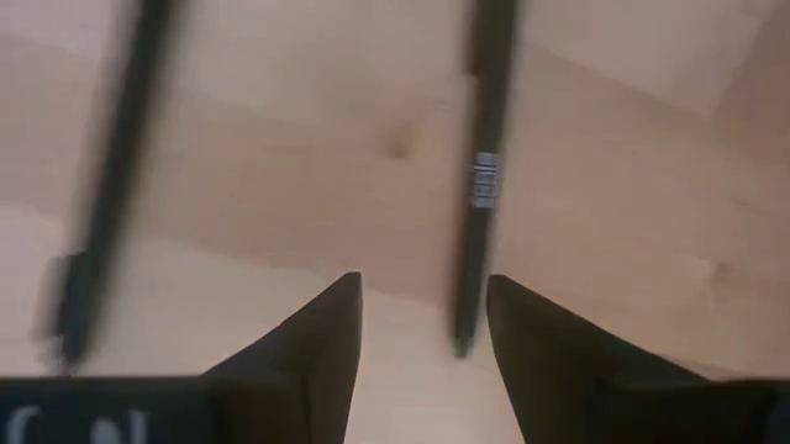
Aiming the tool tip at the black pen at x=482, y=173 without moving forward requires 2.0 centimetres right and 2.3 centimetres up.
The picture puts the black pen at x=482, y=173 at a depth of 13.6 centimetres.
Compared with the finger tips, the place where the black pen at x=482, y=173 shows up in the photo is higher.
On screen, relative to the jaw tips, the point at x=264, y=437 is lower.
